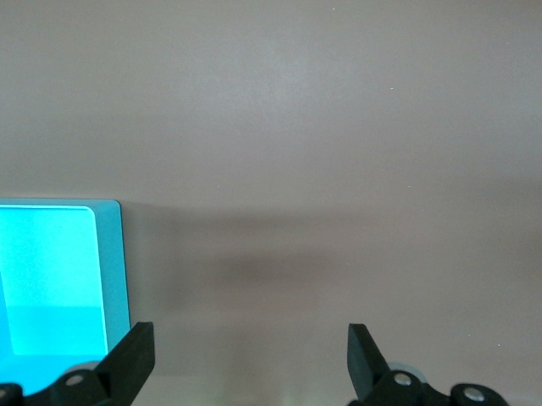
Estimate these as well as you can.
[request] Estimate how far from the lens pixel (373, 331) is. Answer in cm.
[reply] 61.6
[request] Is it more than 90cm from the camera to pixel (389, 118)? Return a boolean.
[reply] False
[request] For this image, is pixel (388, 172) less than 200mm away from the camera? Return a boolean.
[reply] False
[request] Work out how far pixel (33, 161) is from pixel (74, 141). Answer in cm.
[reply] 8.0
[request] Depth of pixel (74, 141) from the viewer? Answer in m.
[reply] 0.537
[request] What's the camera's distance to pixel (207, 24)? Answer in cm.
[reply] 50.2
